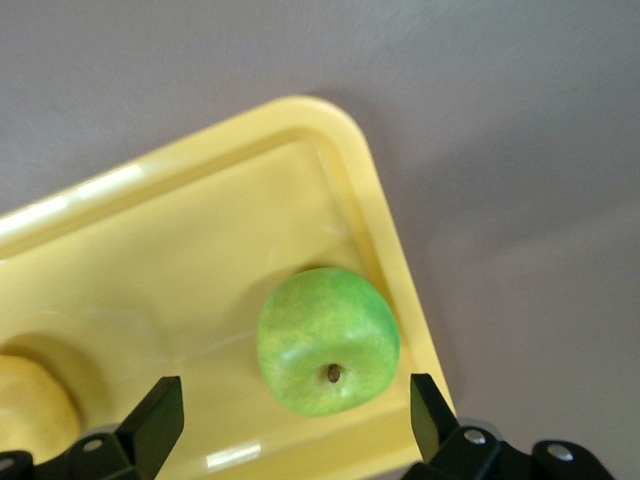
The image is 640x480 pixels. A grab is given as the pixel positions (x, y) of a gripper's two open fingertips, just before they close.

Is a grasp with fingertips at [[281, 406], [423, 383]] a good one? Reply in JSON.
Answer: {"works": false, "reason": "slips"}

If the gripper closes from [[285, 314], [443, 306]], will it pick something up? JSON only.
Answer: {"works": false, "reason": "finger_hits_object"}

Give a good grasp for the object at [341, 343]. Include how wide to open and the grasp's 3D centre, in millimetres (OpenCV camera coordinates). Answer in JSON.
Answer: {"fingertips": [[249, 342], [405, 321]], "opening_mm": 90, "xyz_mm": [3, 52, 221]}

